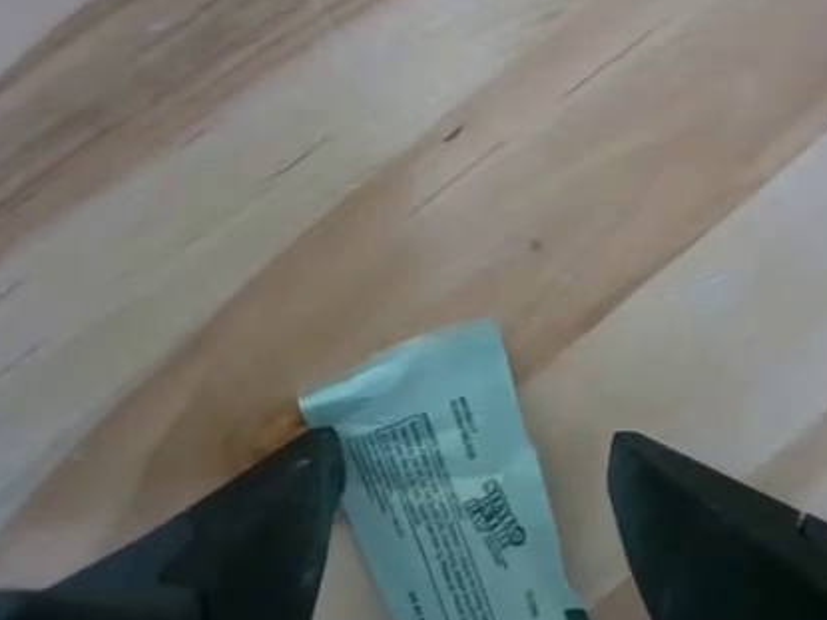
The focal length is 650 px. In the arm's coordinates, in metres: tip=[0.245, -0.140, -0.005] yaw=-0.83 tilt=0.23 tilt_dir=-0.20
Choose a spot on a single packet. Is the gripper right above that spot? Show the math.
Single packet: pixel (449, 511)
Spot straight below the gripper: (473, 459)
Error right in the image ≈ -0.005 m
Error up in the image ≈ -0.006 m
Image right, in the arm's axes = (cos(yaw), sin(yaw)) = (cos(-0.83), sin(-0.83)) = (0.675, -0.738)
Image up, in the arm's axes = (-sin(yaw), cos(yaw)) = (0.738, 0.675)
Move = error right × image right + error up × image up = -0.005 × (0.675, -0.738) + (-0.006) × (0.738, 0.675) = (-0.008, 0.000) m
Target = tip + move = (0.245, -0.140) + (-0.008, 0.000) = (0.237, -0.140) m
Length of the move = √((-0.008)² + 0.000²) = 0.008 m
Lined up (within 0.02 m)? 0.008 < 0.02, so yes
